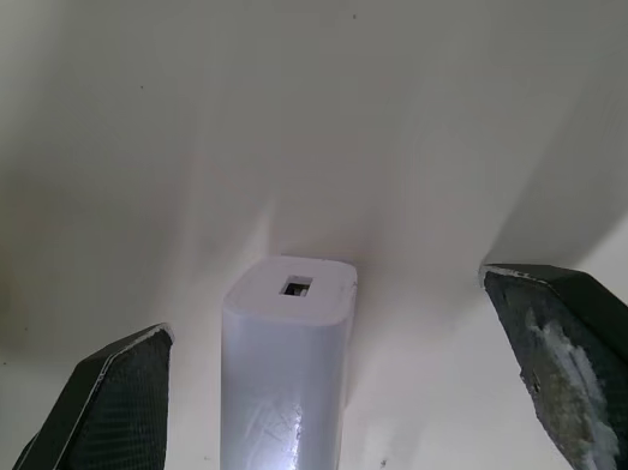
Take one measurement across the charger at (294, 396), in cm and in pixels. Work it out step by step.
Physical span: about 2.4 cm
Opposite edges: (221, 389), (343, 402)
Span in pixels = sqrt((343 - 221)^2 + (402 - 389)^2) = 123 px
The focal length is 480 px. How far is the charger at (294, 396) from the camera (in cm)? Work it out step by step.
Distance from the camera = focal length * physical span / span in pixels = 480 * 2.4 / 123 = 9.4 cm
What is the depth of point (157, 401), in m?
0.093
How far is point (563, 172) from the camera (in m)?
0.094
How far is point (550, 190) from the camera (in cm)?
9.5
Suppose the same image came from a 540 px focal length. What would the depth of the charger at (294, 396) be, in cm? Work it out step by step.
Distance from the camera = focal length * physical span / span in pixels = 540 * 2.4 / 123 = 10.5 cm
